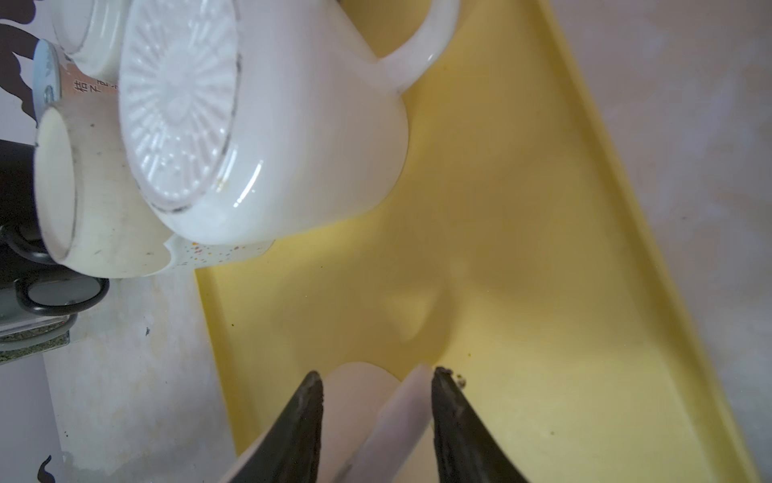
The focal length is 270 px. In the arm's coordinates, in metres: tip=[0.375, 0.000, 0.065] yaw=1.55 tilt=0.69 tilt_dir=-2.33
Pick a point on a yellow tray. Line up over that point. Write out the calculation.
Yellow tray: pixel (499, 274)
Spot straight below the gripper: (423, 333)
Error right in the image ≈ 0.035 m
Error up in the image ≈ 0.032 m
Image right, in the arm's axes = (cos(yaw), sin(yaw)) = (cos(1.55), sin(1.55)) = (0.021, 1.000)
Image up, in the arm's axes = (-sin(yaw), cos(yaw)) = (-1.000, 0.021)
Move = error right × image right + error up × image up = 0.035 × (0.021, 1.000) + 0.032 × (-1.000, 0.021) = (-0.031, 0.036) m
New position = tip + move = (0.375, 0.000) + (-0.031, 0.036) = (0.344, 0.036) m
Distance to move = √((-0.031)² + 0.036²) = 0.048 m
Lined up already (within 0.02 m)? 0.048 ≥ 0.02, so no
